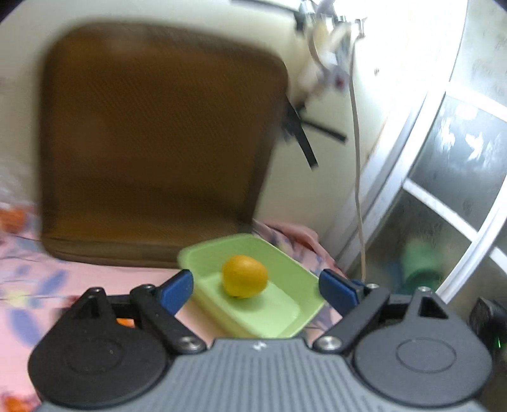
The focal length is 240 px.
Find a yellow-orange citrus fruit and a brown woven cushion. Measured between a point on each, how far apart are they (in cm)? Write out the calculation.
Yellow-orange citrus fruit: pixel (245, 276), depth ≈ 29.8 cm
Brown woven cushion: pixel (158, 143), depth ≈ 29.4 cm
Difference in the image plane ≈ 21.6 cm
Depth difference = 29.8 − 29.4 = 0.4 cm
Straight-line distance = √(difference in the image plane² + depth difference²) = √(21.6² + 0.4²) = 21.6 cm
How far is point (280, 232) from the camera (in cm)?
49.4
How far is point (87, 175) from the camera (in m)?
0.269
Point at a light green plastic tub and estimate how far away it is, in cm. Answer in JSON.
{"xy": [285, 260], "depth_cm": 38.7}
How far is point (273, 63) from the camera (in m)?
0.293
